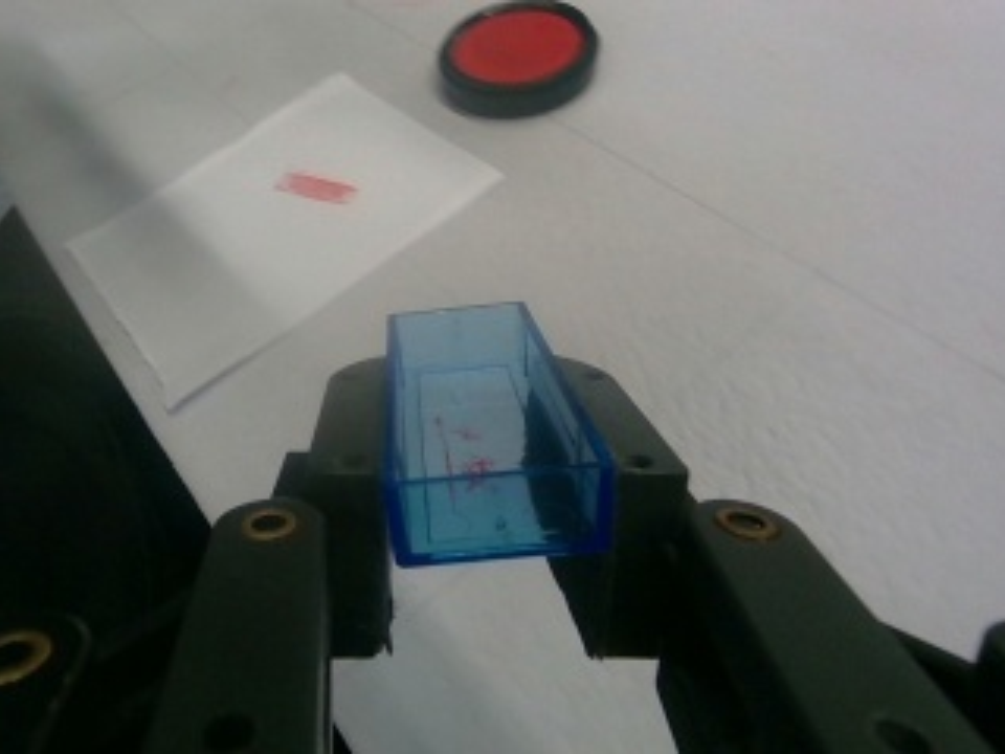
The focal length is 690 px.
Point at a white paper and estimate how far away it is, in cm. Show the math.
Location: (227, 259)
Opposite edges: (122, 323), (428, 130)
Size in pixels = √((428 - 122)² + (323 - 130)²) = 362 px
Actual size ≈ 14.8 cm
Depth = focal length · actual size / size in pixels = 690 · 14.8 / 362 = 28.2 cm
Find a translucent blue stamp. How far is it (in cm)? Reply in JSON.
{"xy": [541, 485], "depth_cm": 7.7}
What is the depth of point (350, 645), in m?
0.08
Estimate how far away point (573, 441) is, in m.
0.08
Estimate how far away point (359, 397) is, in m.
0.10
